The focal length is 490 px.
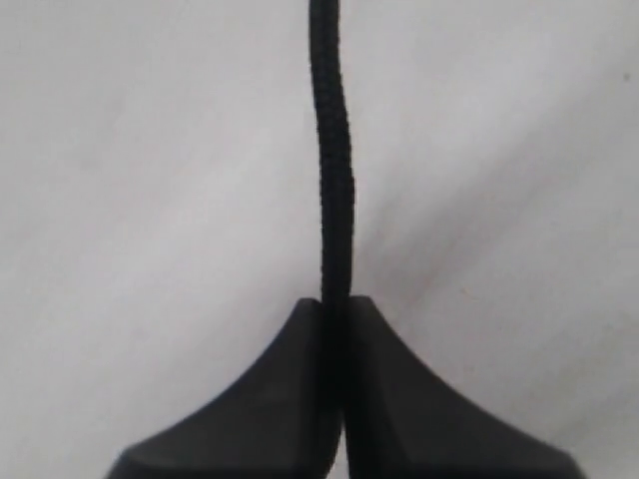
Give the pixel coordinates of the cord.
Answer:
(333,151)

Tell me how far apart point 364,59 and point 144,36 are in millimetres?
70

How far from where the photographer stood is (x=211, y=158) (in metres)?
0.16

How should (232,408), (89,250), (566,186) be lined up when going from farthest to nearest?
(89,250)
(566,186)
(232,408)

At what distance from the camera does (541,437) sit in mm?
151

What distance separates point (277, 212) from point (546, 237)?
8.1 centimetres

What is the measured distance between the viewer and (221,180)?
0.521 feet

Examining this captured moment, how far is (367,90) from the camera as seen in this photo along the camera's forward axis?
0.15 m

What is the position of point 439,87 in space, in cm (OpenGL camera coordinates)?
(3.6, 3.9, -14.5)

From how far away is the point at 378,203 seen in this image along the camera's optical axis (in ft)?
0.50

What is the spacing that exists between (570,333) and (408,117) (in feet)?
0.26

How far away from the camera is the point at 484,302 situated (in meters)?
0.15

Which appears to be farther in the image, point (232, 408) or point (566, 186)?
point (566, 186)

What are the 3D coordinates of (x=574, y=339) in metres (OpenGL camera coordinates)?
(0.076, -0.036, -0.147)

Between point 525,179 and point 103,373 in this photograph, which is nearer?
point 525,179

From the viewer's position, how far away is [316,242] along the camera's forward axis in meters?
0.16

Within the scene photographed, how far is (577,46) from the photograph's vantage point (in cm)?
13.8
